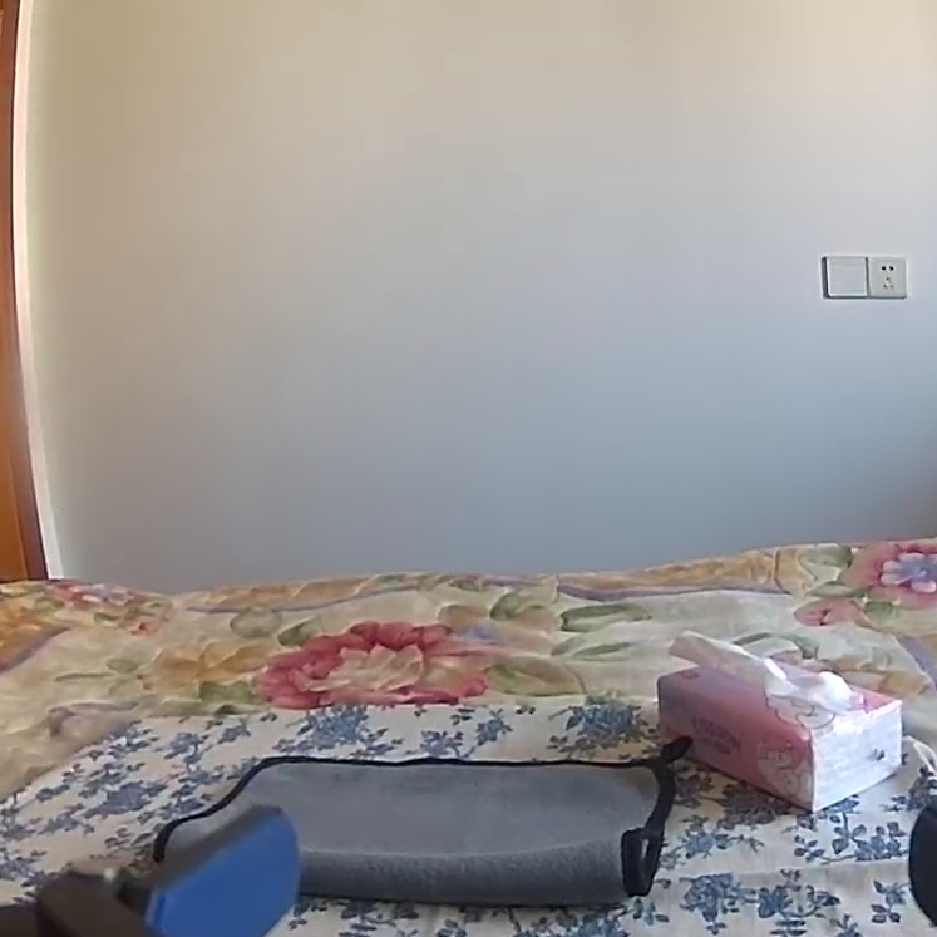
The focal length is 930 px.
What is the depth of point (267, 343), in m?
1.884
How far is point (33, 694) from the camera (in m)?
0.856
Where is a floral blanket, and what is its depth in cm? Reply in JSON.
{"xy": [28, 743], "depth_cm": 75.6}
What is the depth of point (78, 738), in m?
0.773
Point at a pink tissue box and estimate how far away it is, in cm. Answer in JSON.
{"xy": [808, 754], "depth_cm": 55.6}
